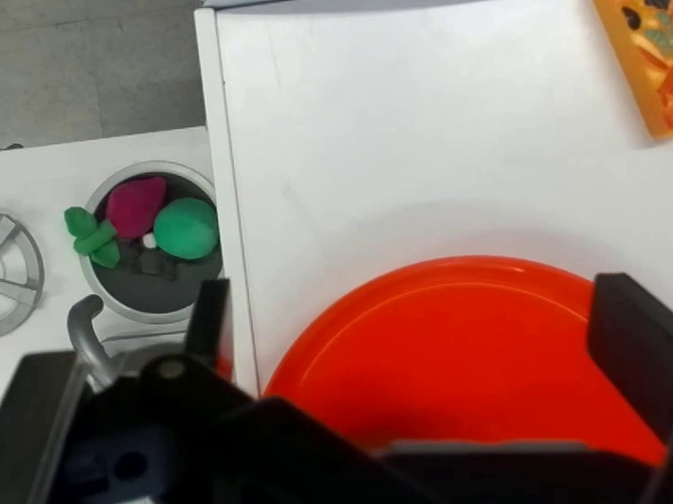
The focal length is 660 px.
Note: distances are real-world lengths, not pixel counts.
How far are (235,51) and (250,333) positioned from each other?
0.122 metres

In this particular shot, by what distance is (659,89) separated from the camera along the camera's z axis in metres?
0.264

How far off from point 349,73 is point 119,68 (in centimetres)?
93.5

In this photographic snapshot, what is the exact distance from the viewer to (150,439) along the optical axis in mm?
112

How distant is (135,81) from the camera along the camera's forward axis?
3.611ft

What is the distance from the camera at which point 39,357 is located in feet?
0.369

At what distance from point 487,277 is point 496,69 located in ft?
0.287

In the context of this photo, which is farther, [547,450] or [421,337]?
[421,337]

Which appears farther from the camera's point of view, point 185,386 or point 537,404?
point 537,404

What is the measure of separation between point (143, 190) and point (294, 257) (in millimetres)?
429

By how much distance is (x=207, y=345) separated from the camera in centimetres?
12.4

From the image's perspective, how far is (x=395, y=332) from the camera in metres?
0.277

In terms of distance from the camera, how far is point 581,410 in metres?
0.276

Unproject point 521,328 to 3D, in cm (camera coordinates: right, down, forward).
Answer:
(7.5, 3.1, 27.6)

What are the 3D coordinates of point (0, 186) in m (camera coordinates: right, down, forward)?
(-0.349, -0.068, 0.660)

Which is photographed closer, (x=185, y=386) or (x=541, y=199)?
(x=185, y=386)

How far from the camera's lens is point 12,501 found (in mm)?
83
